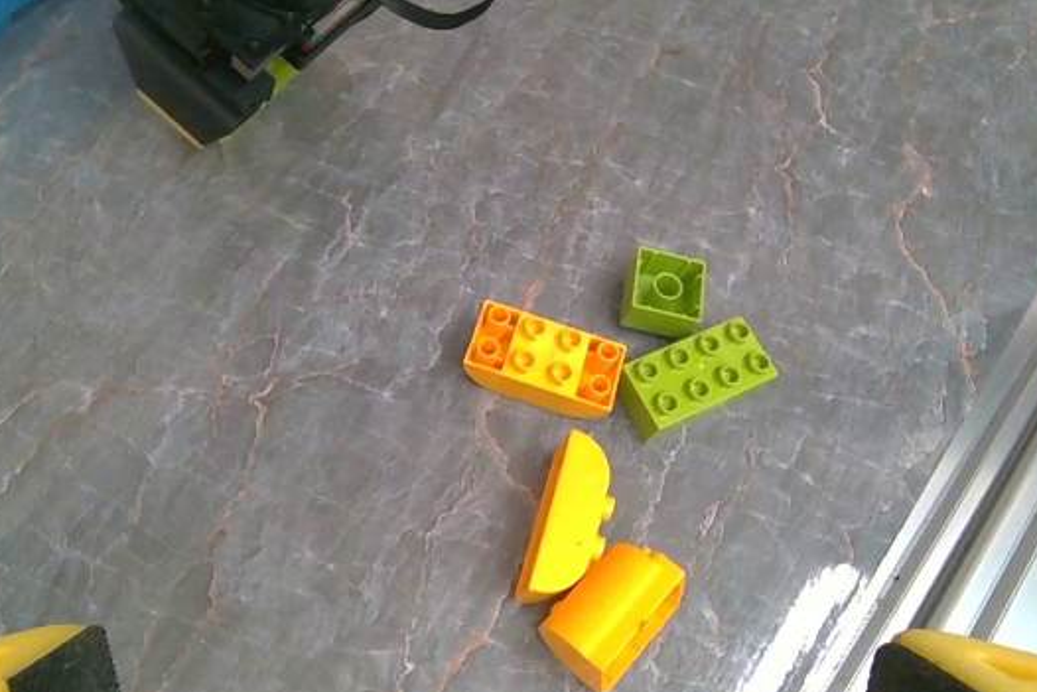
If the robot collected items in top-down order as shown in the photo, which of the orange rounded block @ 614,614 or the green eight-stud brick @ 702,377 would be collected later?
The orange rounded block
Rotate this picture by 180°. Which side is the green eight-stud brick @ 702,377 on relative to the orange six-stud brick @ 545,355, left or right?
Left
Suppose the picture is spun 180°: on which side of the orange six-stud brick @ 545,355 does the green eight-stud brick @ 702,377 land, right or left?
Left
